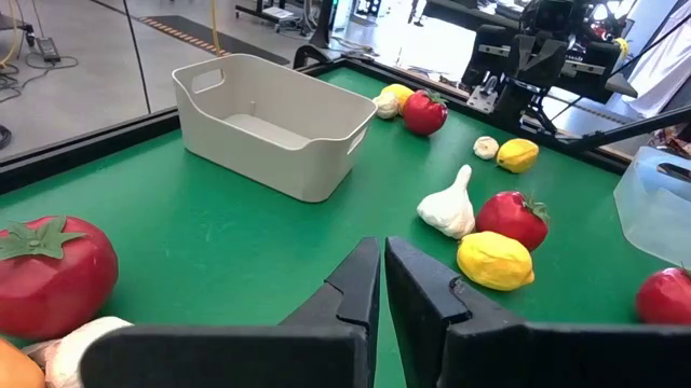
**can u tell if the grey-white bin @ (274, 123) is left or right of gripper**
I'm going with left.

**How far off are the gripper fingertips from the garlic bulb @ (445, 208)? Answer in meters.**
Approximately 0.266 m.

**Find the offset of the lemon @ (492, 259) from the fingertip point, expressed in the gripper frame. Answer in meters.**
0.117 m to the right, 0.101 m down and 0.175 m forward to get there.

**To grab the red tomato @ (56, 290), do I steer left or right?**
Pretty sure it's left.

